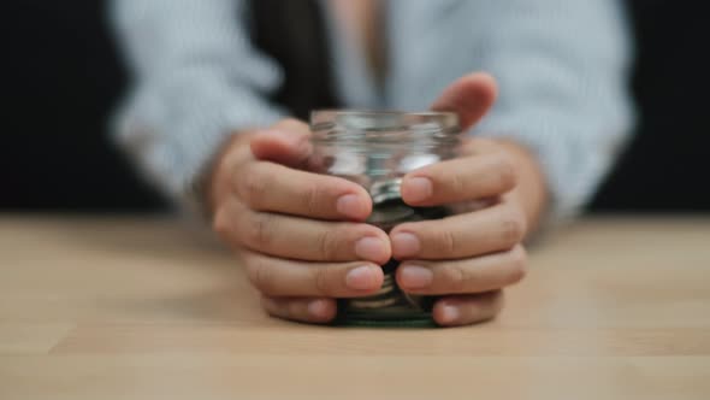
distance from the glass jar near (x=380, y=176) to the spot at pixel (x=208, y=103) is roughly 205 mm
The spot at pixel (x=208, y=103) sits 600 mm from the camera.
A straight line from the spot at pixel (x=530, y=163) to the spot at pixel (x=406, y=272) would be 187 mm long.
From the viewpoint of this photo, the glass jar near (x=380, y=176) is 423 mm away.
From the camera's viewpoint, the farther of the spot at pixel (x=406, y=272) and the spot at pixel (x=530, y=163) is the spot at pixel (x=530, y=163).
